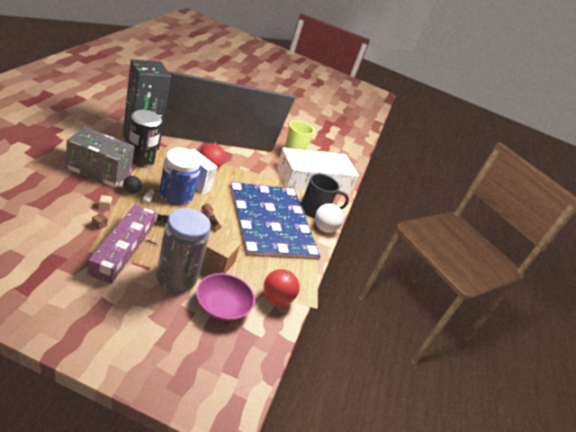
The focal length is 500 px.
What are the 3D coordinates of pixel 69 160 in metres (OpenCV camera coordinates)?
(-0.473, -0.120, 1.077)

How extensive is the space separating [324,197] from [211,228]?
28.1 centimetres

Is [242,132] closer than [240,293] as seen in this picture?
No

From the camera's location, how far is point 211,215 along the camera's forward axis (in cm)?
108.1

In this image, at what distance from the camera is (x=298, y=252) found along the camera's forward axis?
1082 millimetres

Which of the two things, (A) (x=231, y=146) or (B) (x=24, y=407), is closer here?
(A) (x=231, y=146)

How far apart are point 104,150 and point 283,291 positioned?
0.490 m

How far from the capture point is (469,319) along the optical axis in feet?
8.191

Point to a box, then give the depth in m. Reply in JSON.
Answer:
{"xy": [99, 157], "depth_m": 1.053}

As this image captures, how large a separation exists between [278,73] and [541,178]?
3.681 feet

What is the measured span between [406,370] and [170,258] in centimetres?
155.1

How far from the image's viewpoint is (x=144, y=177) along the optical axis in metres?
1.147

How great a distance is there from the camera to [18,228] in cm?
92.0

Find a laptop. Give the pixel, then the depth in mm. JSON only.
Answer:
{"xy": [224, 112], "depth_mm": 1269}

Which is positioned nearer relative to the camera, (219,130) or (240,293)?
(240,293)

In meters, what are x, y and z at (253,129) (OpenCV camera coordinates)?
(-0.092, -0.231, 1.325)

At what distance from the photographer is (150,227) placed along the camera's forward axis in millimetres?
1007

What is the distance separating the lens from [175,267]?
2.855 feet

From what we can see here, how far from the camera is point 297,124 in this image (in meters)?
1.363
